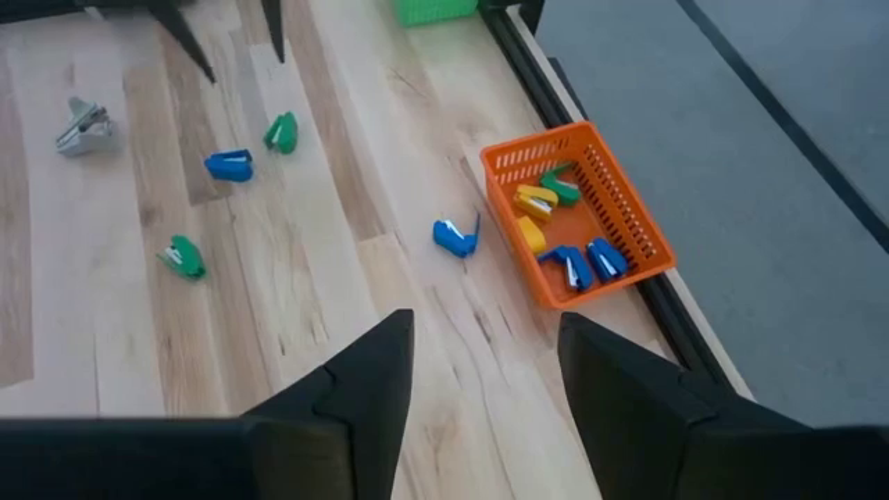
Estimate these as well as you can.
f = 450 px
Input: State whether the orange bin located at (x=609, y=214) appears left or right of the gripper.
Output: Right
Input: How far is it, along the gripper's heading, from the fingertips to the orange bin located at (x=609, y=214)?
Output: About 30.3 cm
